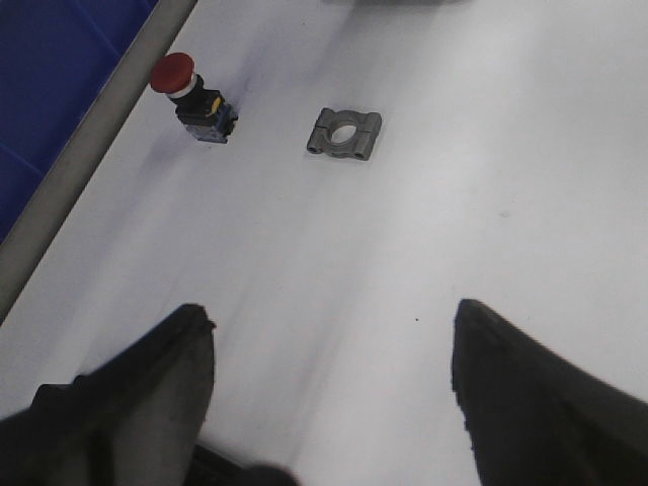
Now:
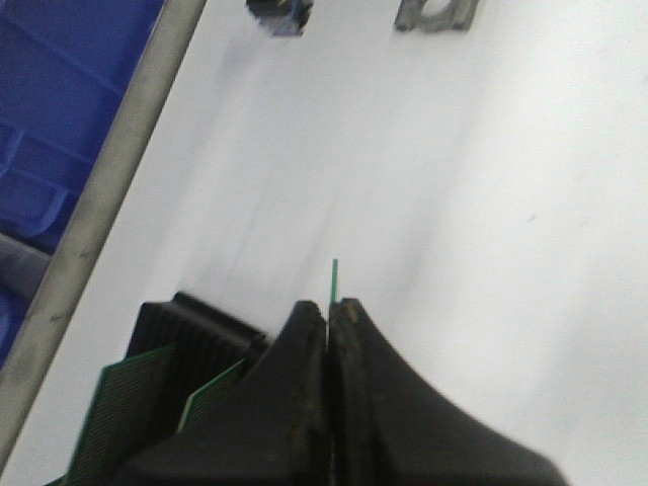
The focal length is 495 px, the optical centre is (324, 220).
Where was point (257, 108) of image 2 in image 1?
[178, 202]
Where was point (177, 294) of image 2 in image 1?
[78, 376]
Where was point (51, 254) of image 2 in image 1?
out of view
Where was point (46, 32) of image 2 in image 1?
out of view
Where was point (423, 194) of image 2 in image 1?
[323, 293]
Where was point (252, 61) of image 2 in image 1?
[177, 158]
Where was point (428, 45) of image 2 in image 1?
[333, 166]
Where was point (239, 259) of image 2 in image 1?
hidden
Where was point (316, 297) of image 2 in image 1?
[220, 384]
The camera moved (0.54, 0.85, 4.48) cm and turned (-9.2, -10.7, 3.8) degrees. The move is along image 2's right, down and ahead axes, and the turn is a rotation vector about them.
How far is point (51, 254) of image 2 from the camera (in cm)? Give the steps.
In image 1: out of view, so can't triangulate
Estimated depth ≈ 41.9 cm
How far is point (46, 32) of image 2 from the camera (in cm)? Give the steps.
In image 1: out of view, so can't triangulate
Estimated depth ≈ 37.1 cm
